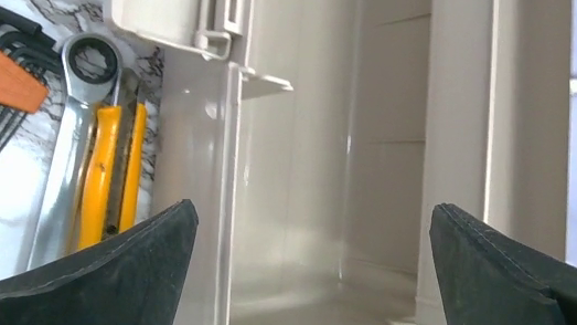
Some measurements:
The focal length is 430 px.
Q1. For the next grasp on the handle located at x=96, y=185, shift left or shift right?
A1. Left

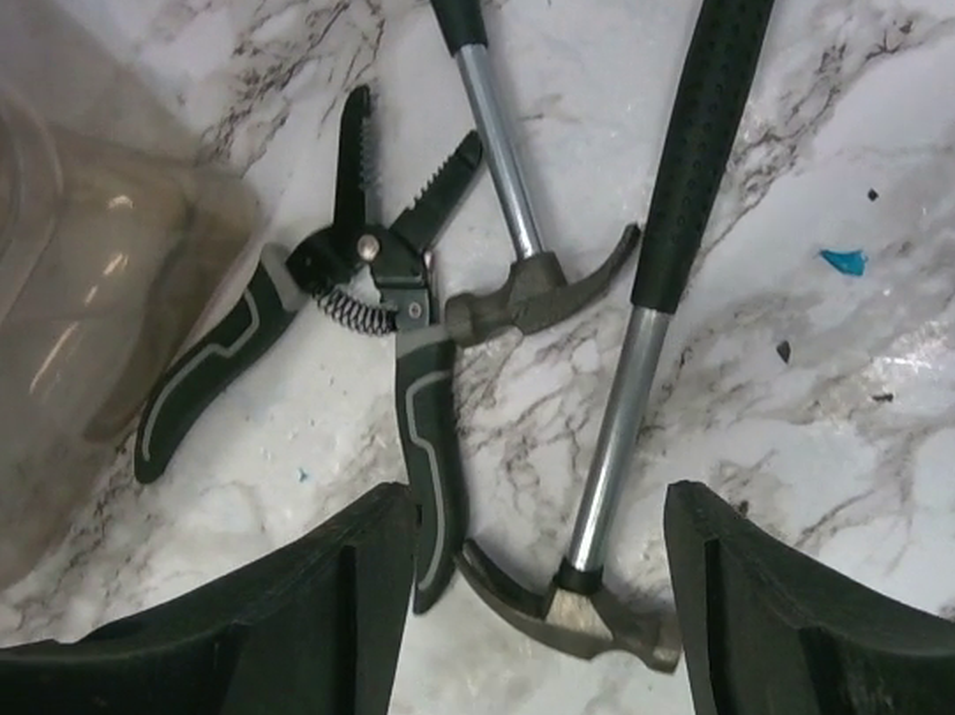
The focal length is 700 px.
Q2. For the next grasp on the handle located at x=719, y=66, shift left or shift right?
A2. Right

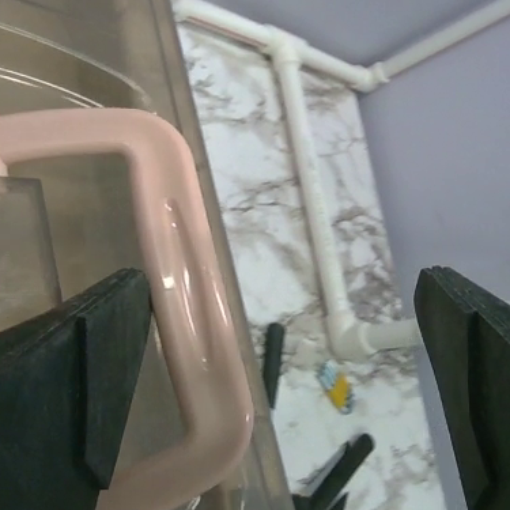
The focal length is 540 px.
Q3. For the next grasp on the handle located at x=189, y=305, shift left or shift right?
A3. Left

